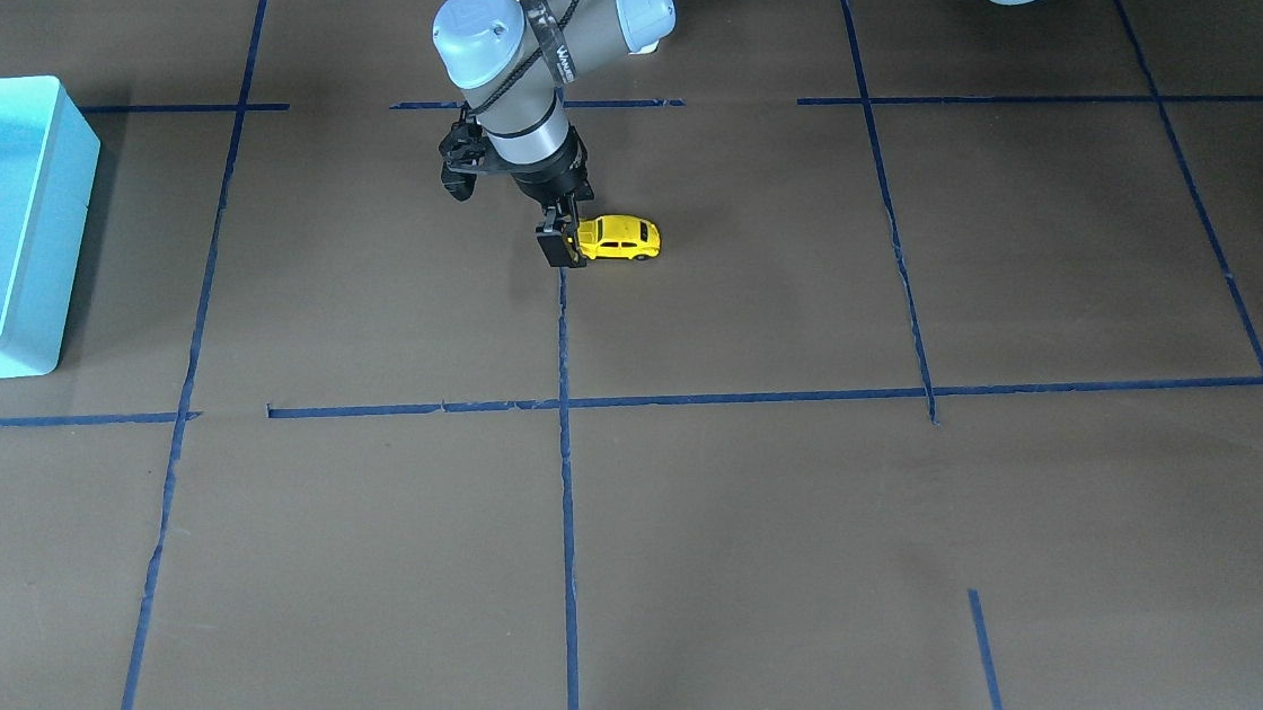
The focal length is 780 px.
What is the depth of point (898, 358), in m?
0.875
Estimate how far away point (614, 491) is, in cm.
80.0
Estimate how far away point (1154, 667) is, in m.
0.750
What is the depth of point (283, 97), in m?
0.975
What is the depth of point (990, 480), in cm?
81.7
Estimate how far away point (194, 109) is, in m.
0.968
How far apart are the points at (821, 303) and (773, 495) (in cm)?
23.0
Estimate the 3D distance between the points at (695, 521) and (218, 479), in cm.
48.3
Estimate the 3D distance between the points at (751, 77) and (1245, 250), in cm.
64.3
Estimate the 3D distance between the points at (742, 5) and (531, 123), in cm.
52.3
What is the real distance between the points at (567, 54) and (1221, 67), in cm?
98.1
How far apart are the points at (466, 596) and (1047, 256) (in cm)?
76.6
